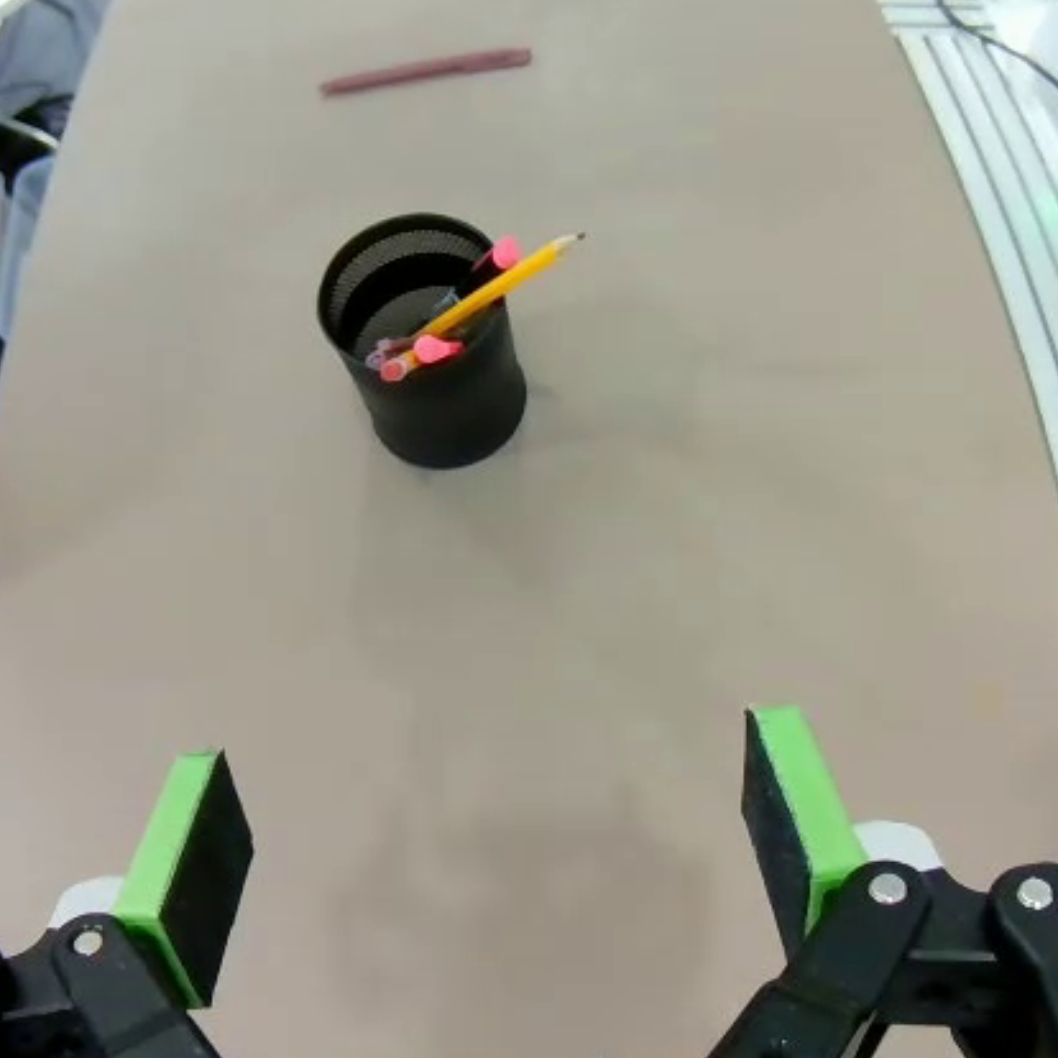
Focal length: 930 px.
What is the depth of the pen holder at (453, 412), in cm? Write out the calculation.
Physical size ~ 12.2 cm
Edges: (389, 221), (451, 467)
Apparent size = sqrt((451 - 389)**2 + (467 - 221)**2) = 254 px
Distance from the camera = focal length * physical size / apparent size = 930 * 12.2 / 254 = 44.7 cm
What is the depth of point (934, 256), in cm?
47.3
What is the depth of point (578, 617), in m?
0.43
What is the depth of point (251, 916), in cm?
39.4
